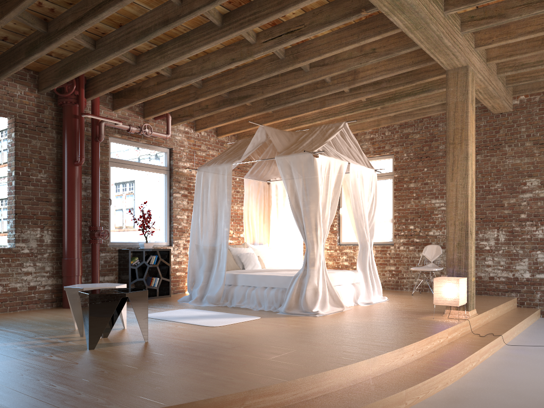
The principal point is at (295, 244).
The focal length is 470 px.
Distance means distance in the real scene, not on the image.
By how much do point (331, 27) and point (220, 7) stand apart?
1250mm

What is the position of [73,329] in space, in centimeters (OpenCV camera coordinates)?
(-241, 92, 509)

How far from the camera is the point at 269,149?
7.83 meters

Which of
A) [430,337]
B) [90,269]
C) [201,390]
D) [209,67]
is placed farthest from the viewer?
[90,269]

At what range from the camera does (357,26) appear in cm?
564

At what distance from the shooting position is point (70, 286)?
4816mm

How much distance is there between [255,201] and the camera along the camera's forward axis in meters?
8.57

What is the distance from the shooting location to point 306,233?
20.2 feet

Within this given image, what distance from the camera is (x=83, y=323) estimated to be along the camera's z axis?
15.3ft

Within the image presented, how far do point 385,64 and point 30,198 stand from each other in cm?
537

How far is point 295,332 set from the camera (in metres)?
4.85

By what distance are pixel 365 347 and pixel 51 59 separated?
5.59 m

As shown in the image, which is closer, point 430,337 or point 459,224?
point 430,337

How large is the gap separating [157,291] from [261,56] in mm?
4247

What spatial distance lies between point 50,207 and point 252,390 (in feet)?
17.3

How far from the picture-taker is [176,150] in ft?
28.4

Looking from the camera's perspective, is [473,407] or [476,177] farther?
[476,177]

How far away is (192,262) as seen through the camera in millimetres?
7305

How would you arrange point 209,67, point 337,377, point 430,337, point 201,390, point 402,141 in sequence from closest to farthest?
point 201,390, point 337,377, point 430,337, point 209,67, point 402,141

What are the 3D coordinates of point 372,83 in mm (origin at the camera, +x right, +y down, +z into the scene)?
(1213, -2572, 7469)

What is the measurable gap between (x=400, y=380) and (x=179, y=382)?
170 cm

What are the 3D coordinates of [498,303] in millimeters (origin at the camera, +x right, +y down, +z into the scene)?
(3085, 896, 7104)

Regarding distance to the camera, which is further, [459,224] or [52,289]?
[52,289]
